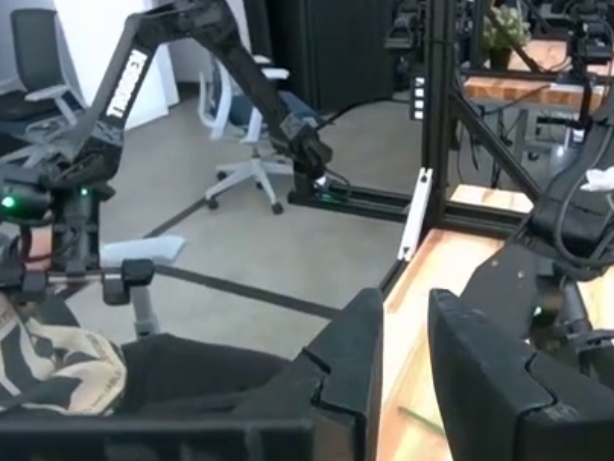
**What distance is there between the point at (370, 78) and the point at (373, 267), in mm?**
about 2351 millimeters

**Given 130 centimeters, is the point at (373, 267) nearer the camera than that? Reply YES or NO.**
NO

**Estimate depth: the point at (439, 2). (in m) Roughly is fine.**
about 0.65 meters

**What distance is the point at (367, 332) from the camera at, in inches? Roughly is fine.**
about 3 inches

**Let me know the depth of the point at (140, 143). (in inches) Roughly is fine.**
about 156 inches

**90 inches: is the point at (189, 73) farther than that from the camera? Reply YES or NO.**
YES

